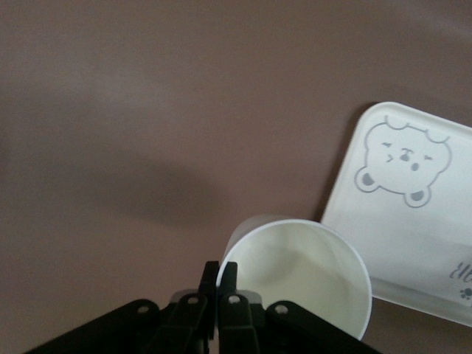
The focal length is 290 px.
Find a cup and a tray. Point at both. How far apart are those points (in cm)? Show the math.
Cup: at (297, 261), depth ≈ 21.1 cm
Tray: at (400, 200), depth ≈ 33.3 cm
Gap across the image ≈ 15.1 cm
Depth gap = 33.3 − 21.1 = 12.2 cm
Distance = √(gap across the image² + depth gap²) = √(15.1² + 12.2²) = 19.4 cm
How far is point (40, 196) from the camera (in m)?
0.342
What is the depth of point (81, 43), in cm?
31.5
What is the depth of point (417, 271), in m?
0.346
